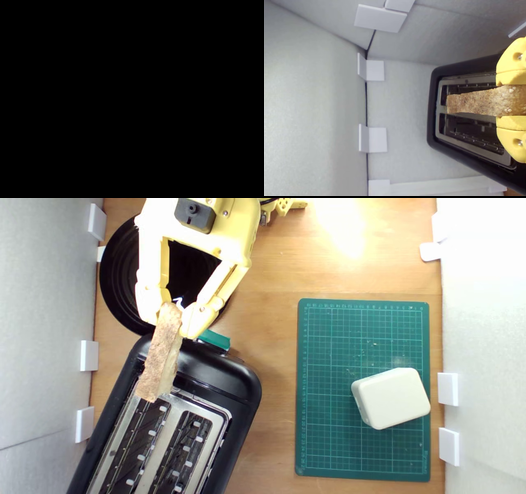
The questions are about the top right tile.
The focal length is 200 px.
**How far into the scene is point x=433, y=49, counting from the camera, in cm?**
63.7 cm.

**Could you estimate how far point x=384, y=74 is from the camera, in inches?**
26.6 in.

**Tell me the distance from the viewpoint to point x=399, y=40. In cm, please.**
58.4 cm.

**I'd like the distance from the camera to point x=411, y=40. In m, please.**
0.589 m.

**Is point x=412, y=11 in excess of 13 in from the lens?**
Yes.

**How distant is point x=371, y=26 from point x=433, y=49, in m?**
0.216 m.

